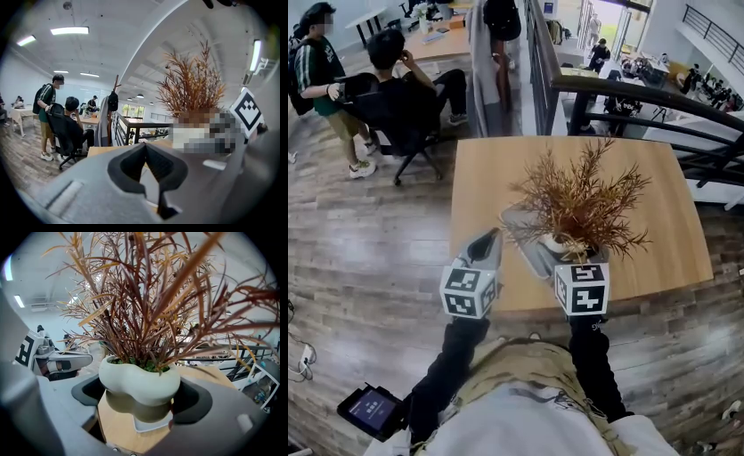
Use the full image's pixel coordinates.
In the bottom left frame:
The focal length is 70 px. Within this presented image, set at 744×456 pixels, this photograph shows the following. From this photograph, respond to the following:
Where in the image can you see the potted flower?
[139, 381]

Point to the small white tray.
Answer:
[151, 423]

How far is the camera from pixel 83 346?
2.539 metres
